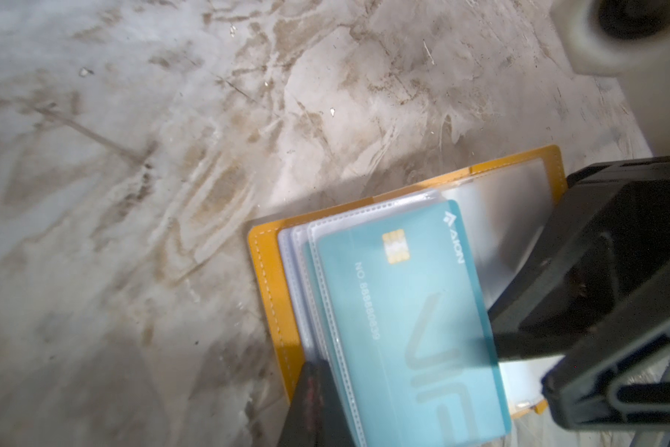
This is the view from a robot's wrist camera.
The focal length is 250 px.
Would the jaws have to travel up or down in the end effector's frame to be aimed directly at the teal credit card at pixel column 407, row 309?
Up.
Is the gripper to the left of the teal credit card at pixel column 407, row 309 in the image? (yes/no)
Yes.
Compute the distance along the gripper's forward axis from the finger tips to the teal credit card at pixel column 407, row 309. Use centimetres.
0.8 cm.
